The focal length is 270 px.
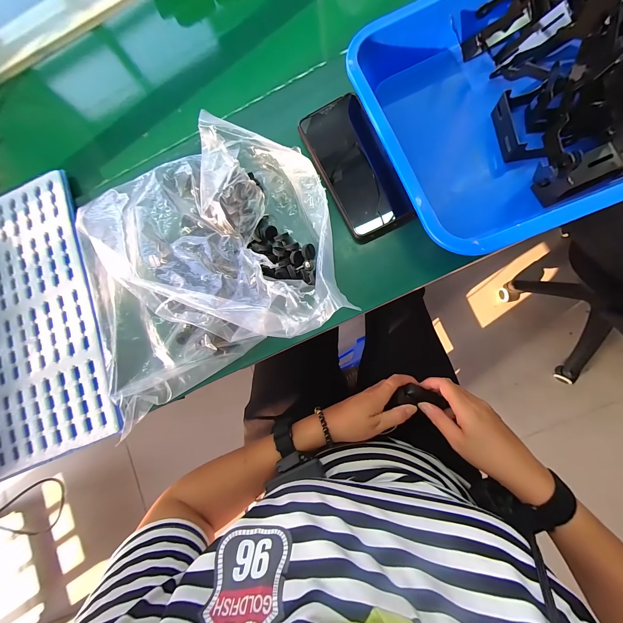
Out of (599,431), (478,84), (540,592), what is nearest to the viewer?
(540,592)

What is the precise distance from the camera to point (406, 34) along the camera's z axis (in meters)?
0.294

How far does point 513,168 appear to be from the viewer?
0.287m

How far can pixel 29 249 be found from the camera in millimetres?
343

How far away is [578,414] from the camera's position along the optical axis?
35.41 inches

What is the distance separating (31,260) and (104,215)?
134 mm

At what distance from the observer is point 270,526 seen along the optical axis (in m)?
0.220

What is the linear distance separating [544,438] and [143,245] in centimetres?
123.6

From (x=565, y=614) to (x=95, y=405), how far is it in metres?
0.437

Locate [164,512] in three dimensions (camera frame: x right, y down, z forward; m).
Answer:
(-0.170, 0.233, 0.317)

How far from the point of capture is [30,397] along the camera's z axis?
337 millimetres

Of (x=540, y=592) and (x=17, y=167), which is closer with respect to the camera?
(x=540, y=592)

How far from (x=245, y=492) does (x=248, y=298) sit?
0.268 m

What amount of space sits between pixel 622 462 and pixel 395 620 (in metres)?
1.192

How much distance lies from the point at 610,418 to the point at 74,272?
4.637 ft

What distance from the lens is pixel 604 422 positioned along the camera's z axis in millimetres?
882

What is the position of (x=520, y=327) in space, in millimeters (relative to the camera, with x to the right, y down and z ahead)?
(718, 56, 944)

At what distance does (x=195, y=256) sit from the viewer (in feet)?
0.827

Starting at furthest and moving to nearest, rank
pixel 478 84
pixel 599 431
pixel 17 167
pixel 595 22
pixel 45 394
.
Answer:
pixel 599 431, pixel 17 167, pixel 45 394, pixel 478 84, pixel 595 22

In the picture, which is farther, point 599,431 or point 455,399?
point 599,431

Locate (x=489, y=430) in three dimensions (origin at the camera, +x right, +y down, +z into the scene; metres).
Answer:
(0.202, 0.135, 0.311)

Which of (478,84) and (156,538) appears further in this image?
(478,84)

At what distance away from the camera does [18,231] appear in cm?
35.1
